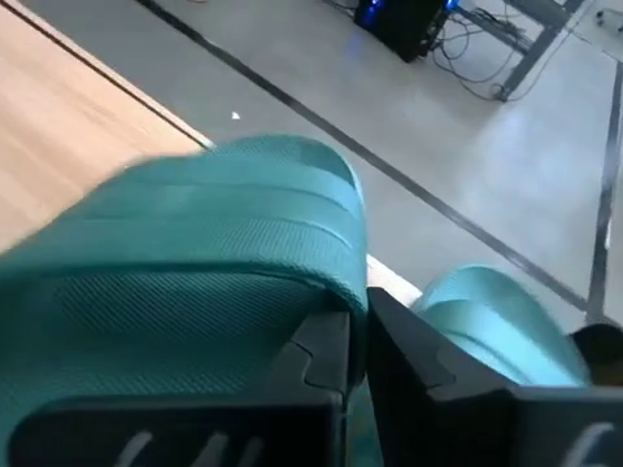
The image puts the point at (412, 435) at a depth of 0.2 ft.
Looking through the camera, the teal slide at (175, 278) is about 0.3 ft away.
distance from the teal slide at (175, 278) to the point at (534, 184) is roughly 8.0 ft
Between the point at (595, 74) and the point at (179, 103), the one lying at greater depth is the point at (595, 74).
